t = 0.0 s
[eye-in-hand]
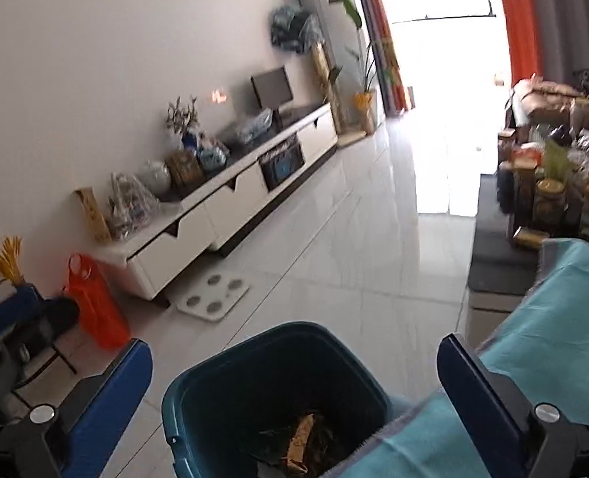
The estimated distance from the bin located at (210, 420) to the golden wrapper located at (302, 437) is 0.11m.
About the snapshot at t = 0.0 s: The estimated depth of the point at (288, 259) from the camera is 1.69m.
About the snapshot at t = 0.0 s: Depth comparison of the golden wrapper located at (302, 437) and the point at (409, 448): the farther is the golden wrapper located at (302, 437).
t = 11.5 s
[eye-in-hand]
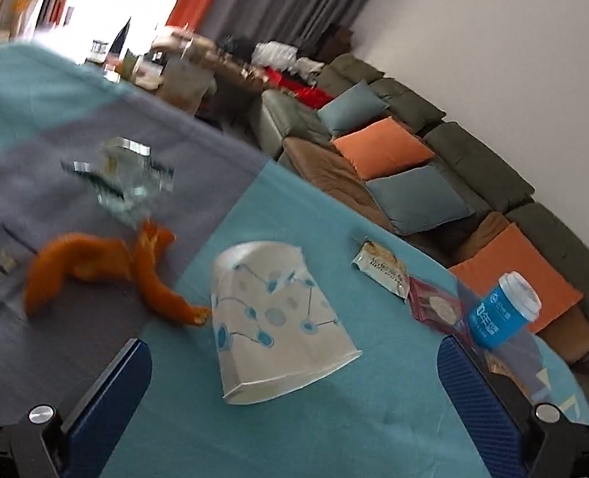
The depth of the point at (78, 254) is 0.14m.
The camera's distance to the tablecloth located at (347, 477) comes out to 0.14m.
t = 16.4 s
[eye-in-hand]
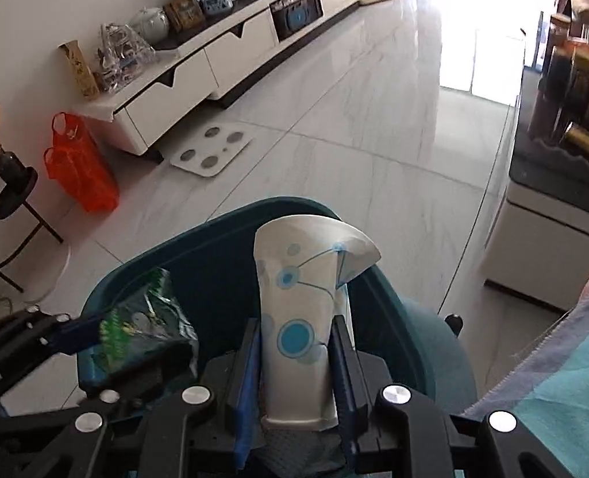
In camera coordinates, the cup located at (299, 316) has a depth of 0.10m.
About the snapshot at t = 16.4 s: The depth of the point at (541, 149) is 0.56m.
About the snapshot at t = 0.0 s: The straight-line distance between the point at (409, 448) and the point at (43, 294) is 1.64m.
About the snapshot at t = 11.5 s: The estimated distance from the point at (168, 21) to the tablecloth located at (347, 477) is 3.72m.
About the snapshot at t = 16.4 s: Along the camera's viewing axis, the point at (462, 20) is 1.87m out.
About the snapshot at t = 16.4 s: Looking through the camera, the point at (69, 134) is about 1.15m away.
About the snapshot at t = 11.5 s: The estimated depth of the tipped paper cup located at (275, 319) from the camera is 0.16m.
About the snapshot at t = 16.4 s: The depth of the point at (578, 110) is 0.59m.
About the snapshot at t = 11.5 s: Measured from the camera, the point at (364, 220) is 0.37m away.
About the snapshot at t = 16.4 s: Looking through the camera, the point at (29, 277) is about 1.18m away.
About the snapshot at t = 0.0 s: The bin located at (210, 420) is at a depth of 0.36m.
